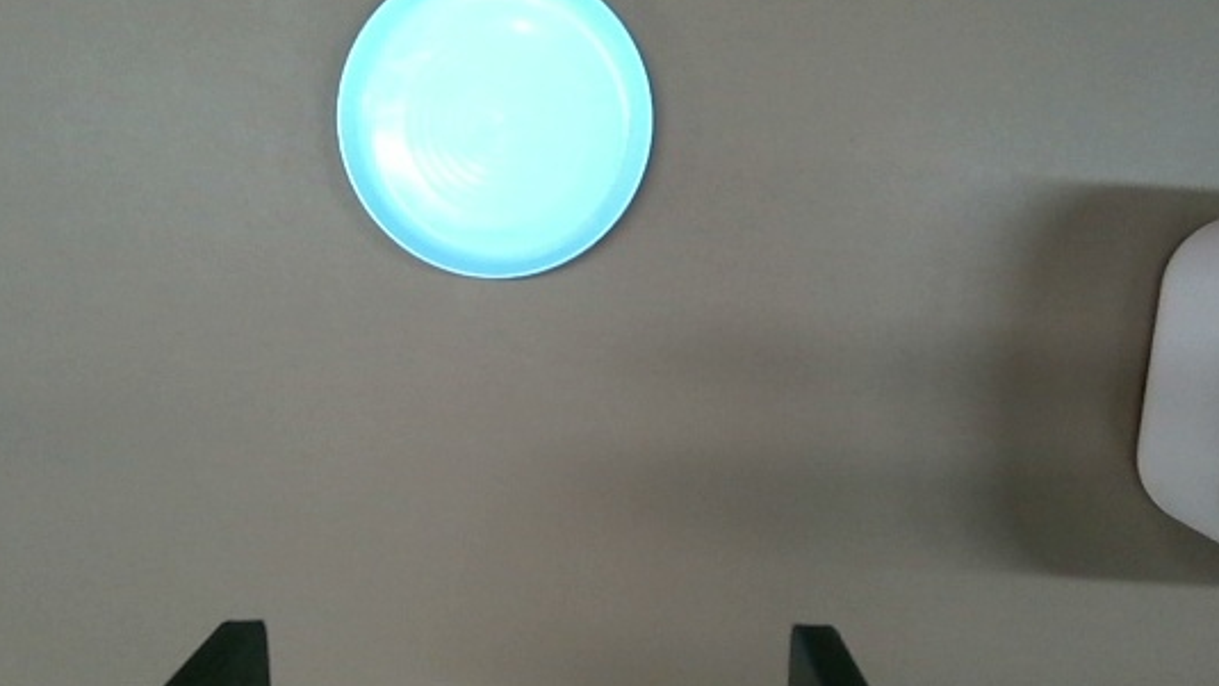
I'm about to grab the blue plate. How wide is it?
It's about 18.5cm across.
Depth reading at the blue plate?
It's 53.1cm away.
